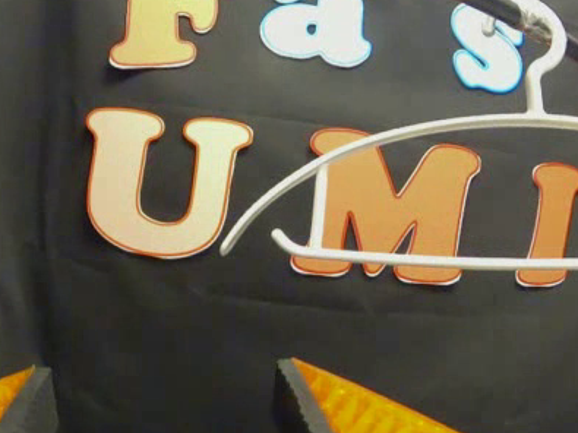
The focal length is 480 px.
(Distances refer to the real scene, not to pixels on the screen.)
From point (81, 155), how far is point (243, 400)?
631 mm

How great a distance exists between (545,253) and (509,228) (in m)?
0.11

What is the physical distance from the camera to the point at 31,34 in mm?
824

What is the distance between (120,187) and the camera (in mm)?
819

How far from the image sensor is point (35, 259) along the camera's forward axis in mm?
853

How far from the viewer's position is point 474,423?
0.88 meters

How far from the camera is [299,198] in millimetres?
829

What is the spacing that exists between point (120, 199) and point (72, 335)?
0.33 m

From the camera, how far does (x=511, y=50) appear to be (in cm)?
90.8

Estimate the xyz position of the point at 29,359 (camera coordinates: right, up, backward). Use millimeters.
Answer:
(-524, -367, -848)

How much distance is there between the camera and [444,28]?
0.91m

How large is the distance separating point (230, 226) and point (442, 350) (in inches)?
19.77

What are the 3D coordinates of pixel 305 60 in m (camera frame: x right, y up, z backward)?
(0.042, 0.340, -0.870)

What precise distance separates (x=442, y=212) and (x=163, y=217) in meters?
0.52

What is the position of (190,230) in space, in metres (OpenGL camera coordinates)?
(-0.172, -0.029, -0.817)

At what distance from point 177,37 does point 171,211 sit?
15.67 inches

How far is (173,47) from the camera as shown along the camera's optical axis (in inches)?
33.35

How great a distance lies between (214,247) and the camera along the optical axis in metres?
0.83
